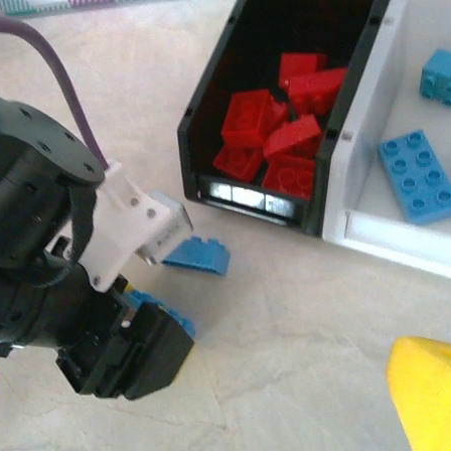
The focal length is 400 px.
- Assuming the lens faces north, is the red lego located at (313, 93) west or east of the blue brick located at (425, 194)?
A: east
B: west
- B
- Using top-left origin pixel coordinates, which of the blue brick located at (425, 194) or the red lego located at (313, 93) has the maximum vertical coordinate?
A: the blue brick
B: the red lego
- A
- Filling the blank in 'the blue brick located at (425, 194) is to the ___ of the red lego located at (313, 93)', which word makes it false, left or right?
A: right
B: left
- B
- In OpenGL-style texture coordinates with v = 0 at the bottom of the image, which has the greater v, the blue brick located at (425, 194) or the red lego located at (313, 93)?
A: the red lego
B: the blue brick
- A
